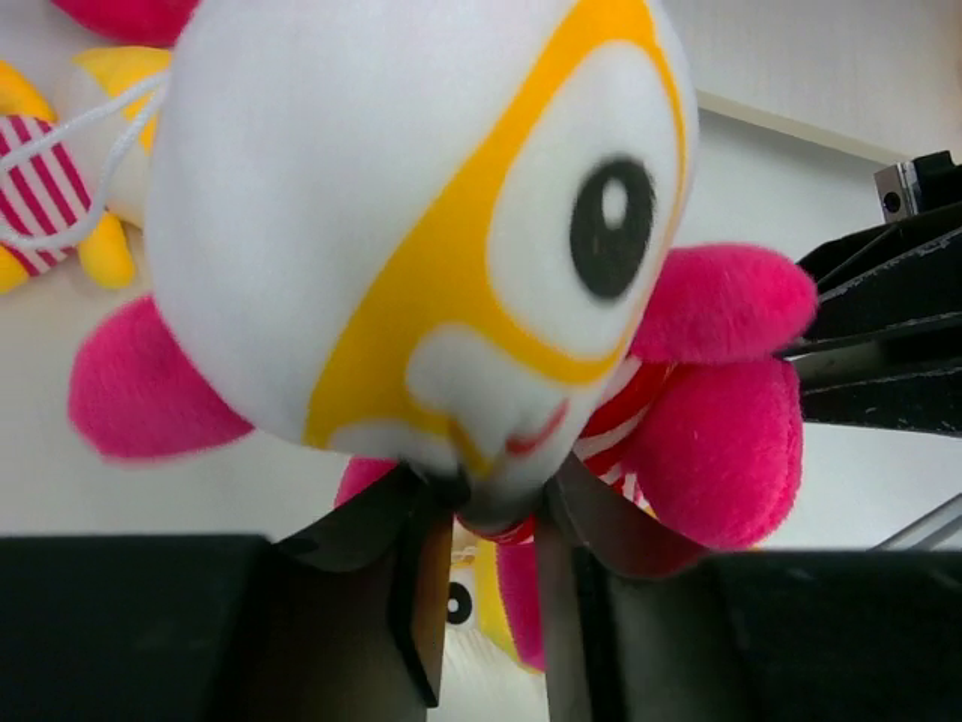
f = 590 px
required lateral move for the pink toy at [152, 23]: left
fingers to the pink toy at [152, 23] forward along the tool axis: 34 cm
